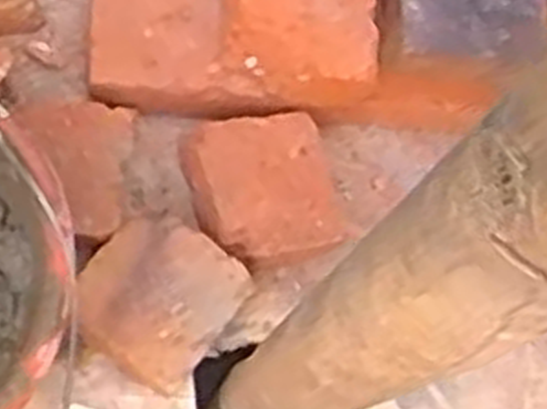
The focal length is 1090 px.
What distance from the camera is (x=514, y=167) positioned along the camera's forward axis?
0.246 meters

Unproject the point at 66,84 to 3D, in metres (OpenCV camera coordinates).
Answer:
(-0.154, -0.089, 0.798)

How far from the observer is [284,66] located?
0.745 m

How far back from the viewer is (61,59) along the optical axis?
0.800 meters

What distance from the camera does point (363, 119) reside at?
834 millimetres

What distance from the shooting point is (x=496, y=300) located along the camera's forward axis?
0.290m

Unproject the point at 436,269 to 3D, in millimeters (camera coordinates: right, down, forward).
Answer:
(43, 17, 305)

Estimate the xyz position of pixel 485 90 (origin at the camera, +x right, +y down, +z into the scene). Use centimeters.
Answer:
(14.2, -7.8, 75.7)

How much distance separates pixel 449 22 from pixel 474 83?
60 mm

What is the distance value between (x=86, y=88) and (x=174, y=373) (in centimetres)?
23.0

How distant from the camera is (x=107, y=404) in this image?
29.21 inches

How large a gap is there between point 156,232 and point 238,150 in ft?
0.272

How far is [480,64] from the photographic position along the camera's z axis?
0.726 meters

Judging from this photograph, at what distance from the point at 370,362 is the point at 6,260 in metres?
0.300

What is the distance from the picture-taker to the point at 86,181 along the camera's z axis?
2.394 feet

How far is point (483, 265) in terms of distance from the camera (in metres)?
0.277

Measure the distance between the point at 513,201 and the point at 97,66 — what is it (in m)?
0.538

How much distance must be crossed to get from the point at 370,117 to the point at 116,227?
0.724 feet
